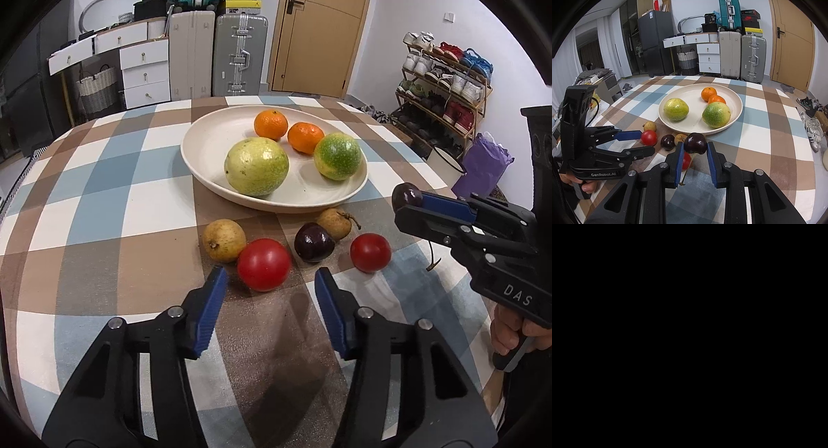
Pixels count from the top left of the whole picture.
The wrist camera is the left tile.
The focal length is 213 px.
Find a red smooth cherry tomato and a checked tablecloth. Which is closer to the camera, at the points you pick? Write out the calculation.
Red smooth cherry tomato: pixel (264, 264), depth: about 11.5 cm
Checked tablecloth: pixel (104, 206), depth: about 15.4 cm
Depths: 11.5 < 15.4
Answer: red smooth cherry tomato
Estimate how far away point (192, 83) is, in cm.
118.7
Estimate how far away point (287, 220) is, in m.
0.173
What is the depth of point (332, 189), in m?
0.202
